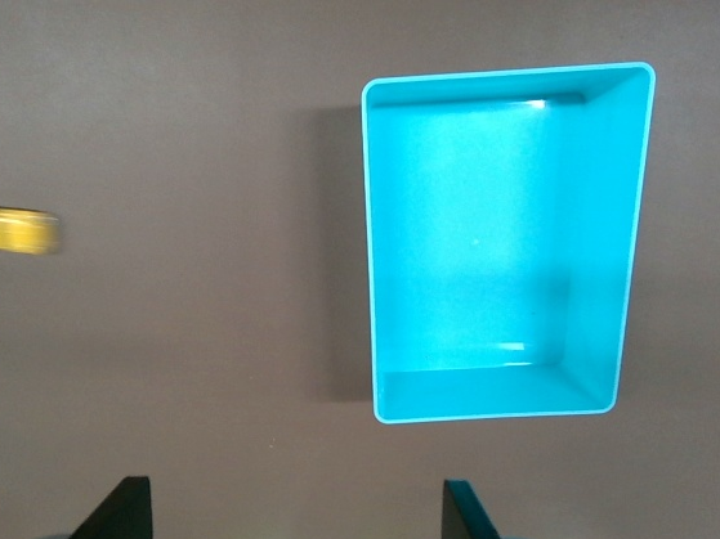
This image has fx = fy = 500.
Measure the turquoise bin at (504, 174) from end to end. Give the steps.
Real span ≈ 32.2 cm
Opposite edges: (507, 71), (520, 416)
Span in pixels = √((520 − 507)² + (416 − 71)²) = 345 px
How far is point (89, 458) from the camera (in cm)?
63.9
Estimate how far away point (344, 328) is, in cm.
58.3
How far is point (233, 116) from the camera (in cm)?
51.6
